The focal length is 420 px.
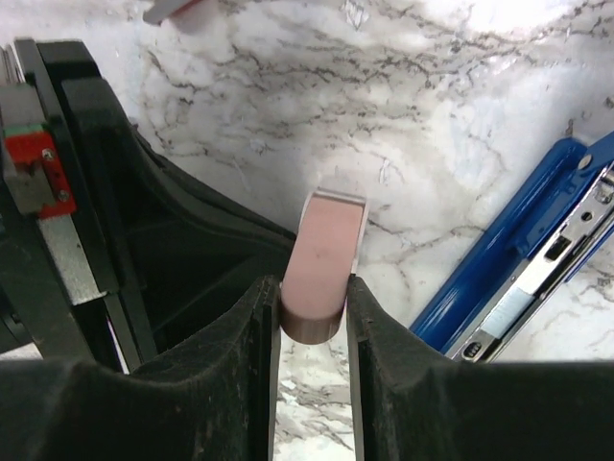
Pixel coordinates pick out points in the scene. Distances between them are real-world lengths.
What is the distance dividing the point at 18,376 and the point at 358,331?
0.069 m

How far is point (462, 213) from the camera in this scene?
184 mm

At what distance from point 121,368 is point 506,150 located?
0.552 ft

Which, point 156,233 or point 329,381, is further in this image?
point 329,381

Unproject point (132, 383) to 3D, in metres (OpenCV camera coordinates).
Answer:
(-0.018, 0.015, 0.043)

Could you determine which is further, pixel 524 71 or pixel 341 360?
pixel 341 360

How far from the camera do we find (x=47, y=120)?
8.7 cm

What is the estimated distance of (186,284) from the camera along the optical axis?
148mm

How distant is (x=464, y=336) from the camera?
17.7cm

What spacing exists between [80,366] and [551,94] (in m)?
0.182

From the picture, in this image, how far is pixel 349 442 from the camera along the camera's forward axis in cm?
24.4

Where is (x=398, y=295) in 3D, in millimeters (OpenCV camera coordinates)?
(46, 32, 204)

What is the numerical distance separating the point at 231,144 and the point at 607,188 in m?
0.154

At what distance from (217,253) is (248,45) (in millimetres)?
92

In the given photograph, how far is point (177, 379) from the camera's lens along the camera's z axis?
0.064 m

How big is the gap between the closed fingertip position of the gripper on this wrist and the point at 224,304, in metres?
0.041

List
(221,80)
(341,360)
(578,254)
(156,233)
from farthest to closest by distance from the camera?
1. (341,360)
2. (221,80)
3. (578,254)
4. (156,233)

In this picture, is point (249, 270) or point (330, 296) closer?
point (330, 296)

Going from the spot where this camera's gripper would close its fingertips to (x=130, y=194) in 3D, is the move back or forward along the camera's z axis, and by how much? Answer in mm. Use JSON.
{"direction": "back", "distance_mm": 38}

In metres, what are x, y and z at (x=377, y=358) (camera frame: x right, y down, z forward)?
(0.013, 0.023, 0.075)

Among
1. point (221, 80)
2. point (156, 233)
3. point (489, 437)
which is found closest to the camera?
point (489, 437)

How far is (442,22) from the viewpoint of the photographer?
0.524ft

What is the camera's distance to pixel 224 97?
18.9cm

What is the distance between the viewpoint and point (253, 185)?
200 millimetres

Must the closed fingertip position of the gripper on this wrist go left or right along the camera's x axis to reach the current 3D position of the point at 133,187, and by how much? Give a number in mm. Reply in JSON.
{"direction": "left", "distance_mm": 47}

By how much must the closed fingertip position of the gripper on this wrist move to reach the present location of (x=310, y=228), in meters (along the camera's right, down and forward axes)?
(-0.001, -0.021, 0.008)

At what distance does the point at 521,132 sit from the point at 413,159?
0.148 ft
